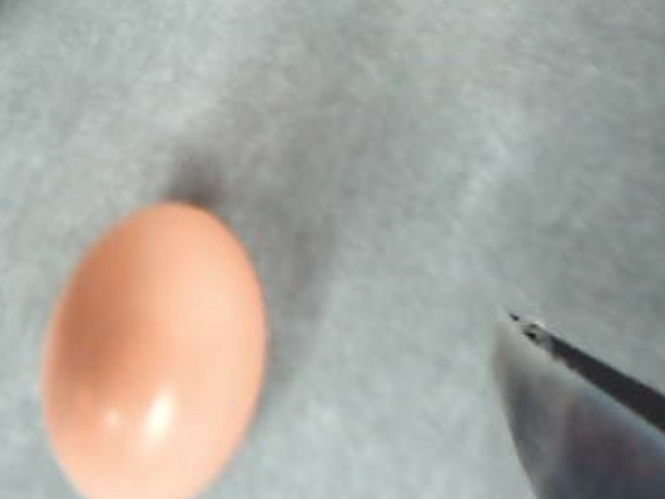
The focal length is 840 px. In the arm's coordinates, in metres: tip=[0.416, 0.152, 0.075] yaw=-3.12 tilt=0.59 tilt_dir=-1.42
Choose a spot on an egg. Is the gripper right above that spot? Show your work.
Egg: pixel (155, 357)
Spot straight below the gripper: (230, 334)
Error right in the picture ≈ -0.013 m
Error up in the picture ≈ -0.004 m
Picture right, in the arm's axes = (cos(yaw), sin(yaw)) = (cos(-3.12), sin(-3.12)) = (-1.000, -0.022)
Picture up, in the arm's axes = (-sin(yaw), cos(yaw)) = (0.022, -1.000)
Move = error right × picture right + error up × picture up = -0.013 × (-1.000, -0.022) + (-0.004) × (0.022, -1.000) = (0.013, 0.004) m
Goal = tip + move = (0.416, 0.152) + (0.013, 0.004) = (0.429, 0.156) m
Length of the move = √(0.013² + 0.004²) = 0.014 m
Lined up (within 0.02 m)? 0.014 < 0.02, so yes
